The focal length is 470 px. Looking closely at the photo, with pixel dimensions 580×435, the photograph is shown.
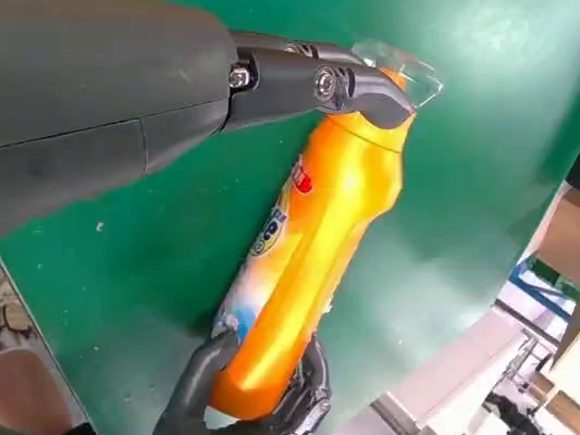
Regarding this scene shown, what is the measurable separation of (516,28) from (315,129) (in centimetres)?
22.6

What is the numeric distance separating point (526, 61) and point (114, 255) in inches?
16.26

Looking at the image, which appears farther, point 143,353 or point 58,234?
point 143,353

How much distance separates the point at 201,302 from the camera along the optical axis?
1.216 feet

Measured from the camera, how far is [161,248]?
0.310 m

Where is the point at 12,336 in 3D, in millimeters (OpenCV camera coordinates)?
(-588, 252, 969)

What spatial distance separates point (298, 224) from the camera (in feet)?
1.070

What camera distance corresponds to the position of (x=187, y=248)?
1.067 ft

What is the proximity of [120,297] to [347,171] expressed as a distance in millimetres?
174

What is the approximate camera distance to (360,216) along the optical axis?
1.056ft

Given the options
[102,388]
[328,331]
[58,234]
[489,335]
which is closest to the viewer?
[58,234]

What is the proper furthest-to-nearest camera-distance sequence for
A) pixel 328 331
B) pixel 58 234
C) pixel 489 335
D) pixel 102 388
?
pixel 489 335 > pixel 328 331 > pixel 102 388 > pixel 58 234

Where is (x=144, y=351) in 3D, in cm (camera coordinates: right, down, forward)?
(-11.4, 10.5, 36.0)

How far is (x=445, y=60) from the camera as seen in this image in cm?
37.8

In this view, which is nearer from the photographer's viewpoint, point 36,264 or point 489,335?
point 36,264

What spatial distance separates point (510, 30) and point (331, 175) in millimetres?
234

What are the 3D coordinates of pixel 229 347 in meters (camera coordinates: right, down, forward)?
(-0.045, 0.097, 0.344)

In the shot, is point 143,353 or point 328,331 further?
point 328,331

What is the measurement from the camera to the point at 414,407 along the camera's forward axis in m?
1.328

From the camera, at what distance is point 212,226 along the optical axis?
328 mm

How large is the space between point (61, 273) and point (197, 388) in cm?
12.6

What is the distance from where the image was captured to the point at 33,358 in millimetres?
948

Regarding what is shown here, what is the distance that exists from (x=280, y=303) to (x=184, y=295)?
73 millimetres
